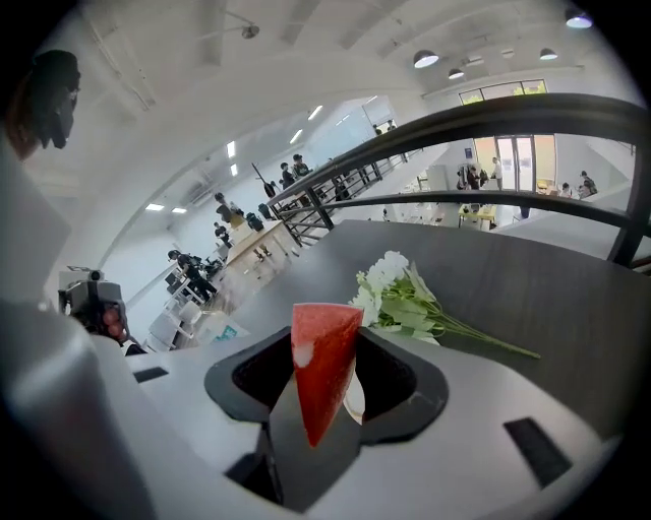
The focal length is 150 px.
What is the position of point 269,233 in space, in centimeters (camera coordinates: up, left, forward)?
(24.0, 62.6, 163.3)

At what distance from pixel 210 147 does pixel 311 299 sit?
2.504 metres

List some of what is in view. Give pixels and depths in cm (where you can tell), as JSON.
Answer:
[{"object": "slice", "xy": [320, 377], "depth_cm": 7.2}, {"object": "plate", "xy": [353, 398]}]

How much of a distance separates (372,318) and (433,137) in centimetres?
42.2

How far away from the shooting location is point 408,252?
344 millimetres

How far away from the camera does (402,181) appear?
10.263 feet

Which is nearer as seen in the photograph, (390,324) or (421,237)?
(390,324)

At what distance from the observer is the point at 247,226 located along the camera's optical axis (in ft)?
7.310

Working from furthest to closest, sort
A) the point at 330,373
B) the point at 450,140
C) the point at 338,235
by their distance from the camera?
1. the point at 338,235
2. the point at 450,140
3. the point at 330,373

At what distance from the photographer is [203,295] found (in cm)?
371.6

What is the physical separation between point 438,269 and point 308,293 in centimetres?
32.5

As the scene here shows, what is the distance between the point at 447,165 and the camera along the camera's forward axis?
13.828 feet

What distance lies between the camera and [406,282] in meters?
0.220

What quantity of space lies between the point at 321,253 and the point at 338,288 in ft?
0.681

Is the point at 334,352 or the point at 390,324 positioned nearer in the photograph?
the point at 334,352

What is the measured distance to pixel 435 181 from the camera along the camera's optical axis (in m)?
4.741

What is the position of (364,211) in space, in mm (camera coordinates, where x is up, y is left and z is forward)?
(873, -782, 3003)

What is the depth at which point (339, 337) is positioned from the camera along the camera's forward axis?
0.256 feet
